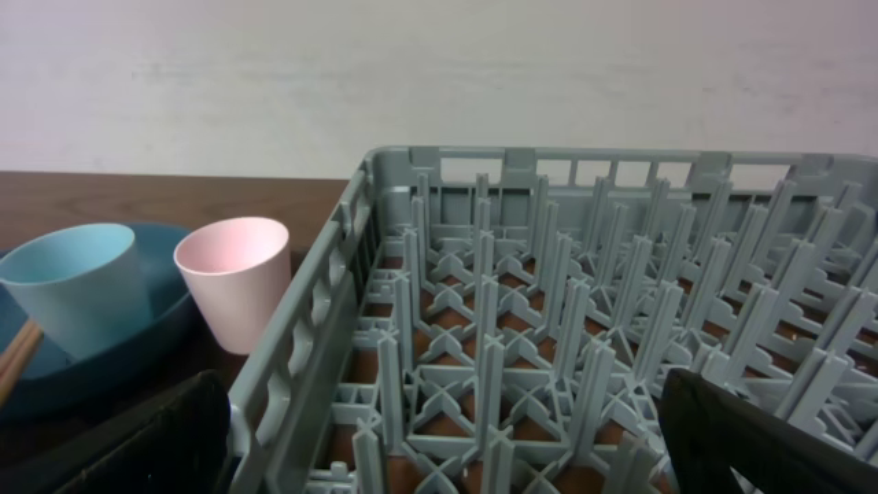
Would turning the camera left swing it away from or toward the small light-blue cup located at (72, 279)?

toward

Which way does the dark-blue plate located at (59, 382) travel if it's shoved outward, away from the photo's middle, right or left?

left

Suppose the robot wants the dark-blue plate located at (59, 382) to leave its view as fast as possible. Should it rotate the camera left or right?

right

